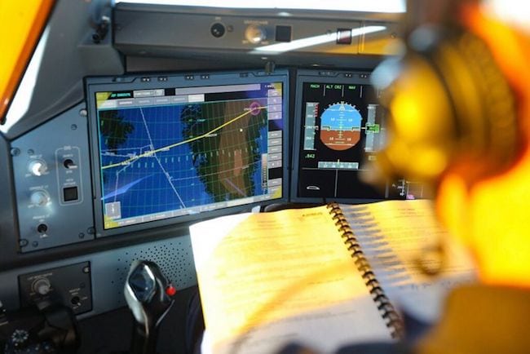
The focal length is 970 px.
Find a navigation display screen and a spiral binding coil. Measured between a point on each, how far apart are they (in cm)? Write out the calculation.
Navigation display screen: at (189, 144), depth ≈ 141.6 cm
Spiral binding coil: at (367, 273), depth ≈ 116.4 cm
Difference across the image ≈ 28.3 cm
Depth difference = 141.6 - 116.4 = 25.2 cm
Distance = sqrt(difference across the image^2 + depth difference^2) = sqrt(28.3^2 + 25.2^2) = 37.9 cm
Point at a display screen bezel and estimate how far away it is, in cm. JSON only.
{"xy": [178, 84], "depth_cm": 139.1}
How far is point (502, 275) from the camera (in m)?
0.84
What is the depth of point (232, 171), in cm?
146.0
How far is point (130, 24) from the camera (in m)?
1.32
